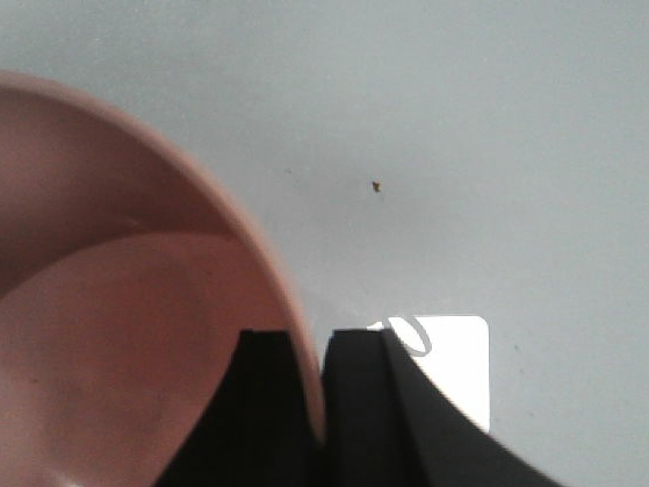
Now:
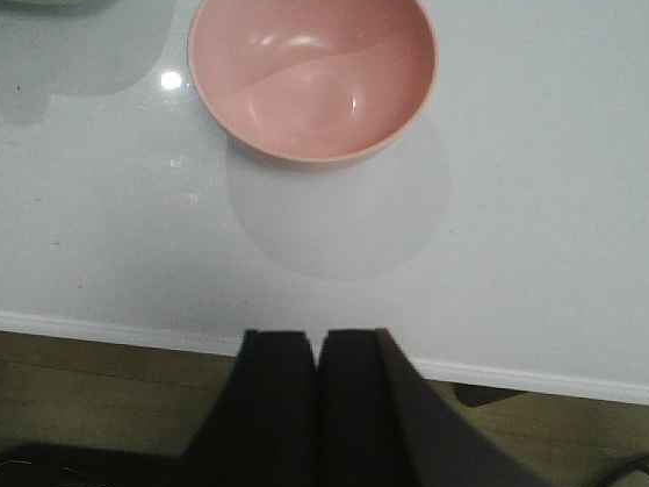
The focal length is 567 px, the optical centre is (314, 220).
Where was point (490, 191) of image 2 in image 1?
[501, 374]
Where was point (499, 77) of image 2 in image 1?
[503, 152]
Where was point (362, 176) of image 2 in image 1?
hidden
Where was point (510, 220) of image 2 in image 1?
[536, 418]
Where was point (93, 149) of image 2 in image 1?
out of view
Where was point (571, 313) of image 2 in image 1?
out of view
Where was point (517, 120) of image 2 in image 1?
[538, 233]
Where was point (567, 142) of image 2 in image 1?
[626, 259]
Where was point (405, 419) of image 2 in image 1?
on the gripper
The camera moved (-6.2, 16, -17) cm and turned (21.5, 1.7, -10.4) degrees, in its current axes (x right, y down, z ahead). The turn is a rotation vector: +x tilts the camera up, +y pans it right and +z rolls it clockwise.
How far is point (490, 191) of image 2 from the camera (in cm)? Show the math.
In image 1: (501, 374)
Lens distortion: small
Corrected for the turn = (501, 374) rotated by (-21.5, -1.7, 10.4) degrees = (461, 678)
Parallax in y = 678 − 191 = 487 px
Pixels from centre = 678 − 220 = 458 px
Depth = (focal length × move down − pixels from centre × move ahead) / parallax = (567 × 16 − 458 × (-17)) / 487 = (9072 − (-7786)) / 487 = 16858 / 487 = 34.6 cm
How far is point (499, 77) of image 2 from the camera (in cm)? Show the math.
In image 1: (503, 152)
Lens distortion: small
Corrected for the turn = (503, 152) rotated by (-21.5, -1.7, 10.4) degrees = (481, 402)
Parallax in y = 402 − 77 = 325 px
Pixels from centre = 402 − 220 = 182 px
Depth = (focal length × move down − pixels from centre × move ahead) / parallax = (567 × 16 − 182 × (-17)) / 325 = (9072 − (-3094)) / 325 = 12166 / 325 = 37.4 cm
